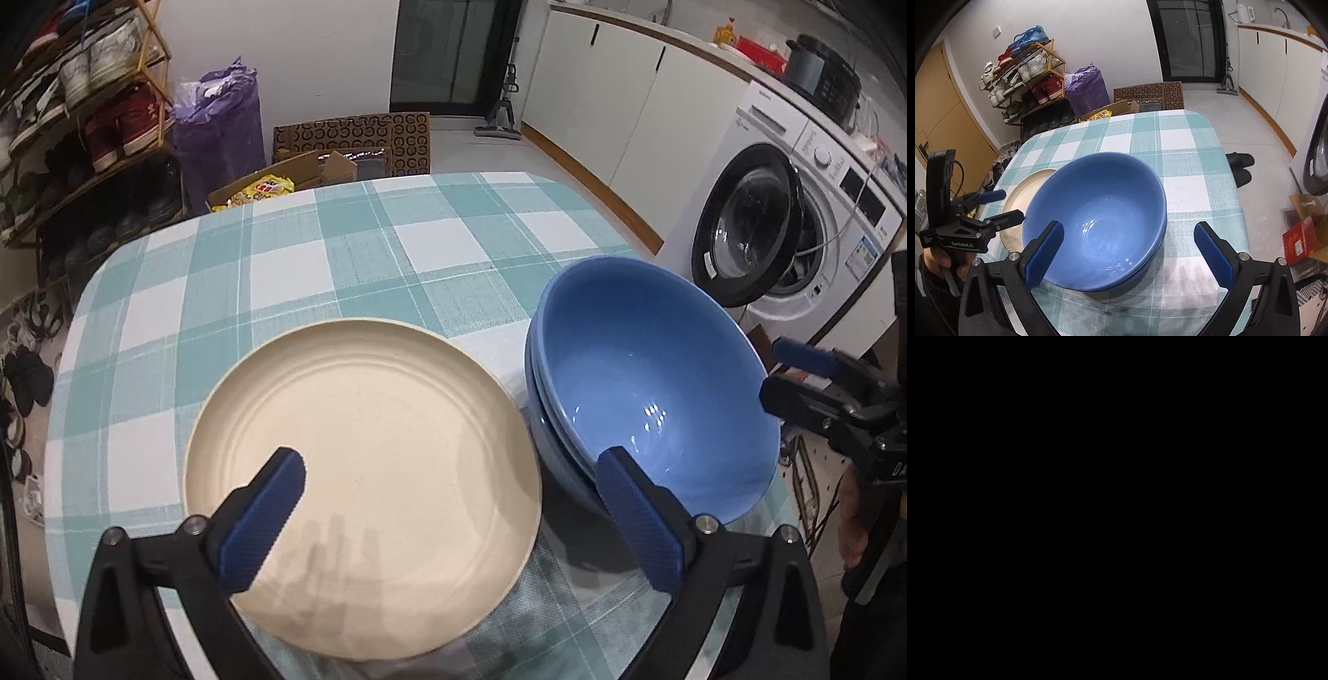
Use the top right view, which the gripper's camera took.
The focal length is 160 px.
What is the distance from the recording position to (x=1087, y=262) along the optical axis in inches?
7.50

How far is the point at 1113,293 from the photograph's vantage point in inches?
7.18

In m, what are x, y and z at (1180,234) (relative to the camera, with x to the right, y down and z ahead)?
(0.078, 0.083, 0.219)

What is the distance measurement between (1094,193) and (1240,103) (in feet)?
5.683

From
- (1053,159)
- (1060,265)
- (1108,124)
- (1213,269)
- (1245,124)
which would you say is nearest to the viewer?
(1213,269)

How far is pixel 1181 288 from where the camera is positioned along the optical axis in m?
0.168

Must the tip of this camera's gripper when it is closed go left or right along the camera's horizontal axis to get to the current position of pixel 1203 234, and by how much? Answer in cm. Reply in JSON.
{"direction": "right", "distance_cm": 4.8}

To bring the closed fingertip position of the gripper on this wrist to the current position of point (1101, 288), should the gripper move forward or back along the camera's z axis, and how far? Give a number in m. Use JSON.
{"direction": "back", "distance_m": 0.021}

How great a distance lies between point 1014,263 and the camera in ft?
0.184

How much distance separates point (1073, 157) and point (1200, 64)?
68.76 inches

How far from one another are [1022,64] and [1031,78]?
5.26 inches

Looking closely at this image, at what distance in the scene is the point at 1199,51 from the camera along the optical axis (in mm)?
1152

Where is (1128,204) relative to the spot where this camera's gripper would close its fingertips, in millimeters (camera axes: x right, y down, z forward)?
(-2, 1, 102)

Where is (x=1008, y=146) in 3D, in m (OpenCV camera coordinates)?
(-1.616, -0.423, 1.641)

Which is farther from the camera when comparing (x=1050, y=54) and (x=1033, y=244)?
(x=1050, y=54)

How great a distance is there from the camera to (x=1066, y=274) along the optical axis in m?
0.145

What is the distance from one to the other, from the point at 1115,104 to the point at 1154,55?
1.478 ft

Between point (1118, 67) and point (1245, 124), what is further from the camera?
point (1245, 124)

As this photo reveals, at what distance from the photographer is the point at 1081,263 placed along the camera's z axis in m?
0.184

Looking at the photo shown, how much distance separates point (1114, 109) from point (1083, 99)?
0.199m

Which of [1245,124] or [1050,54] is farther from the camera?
[1245,124]

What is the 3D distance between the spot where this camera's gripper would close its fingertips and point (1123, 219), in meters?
0.102

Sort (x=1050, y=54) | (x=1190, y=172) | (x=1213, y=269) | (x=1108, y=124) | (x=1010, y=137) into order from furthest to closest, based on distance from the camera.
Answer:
(x=1010, y=137), (x=1050, y=54), (x=1108, y=124), (x=1190, y=172), (x=1213, y=269)

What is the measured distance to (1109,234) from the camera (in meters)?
0.221

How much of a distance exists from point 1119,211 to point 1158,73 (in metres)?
1.063

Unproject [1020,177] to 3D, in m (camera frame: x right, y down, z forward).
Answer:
(-0.335, -0.005, 0.410)

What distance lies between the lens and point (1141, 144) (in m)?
0.367
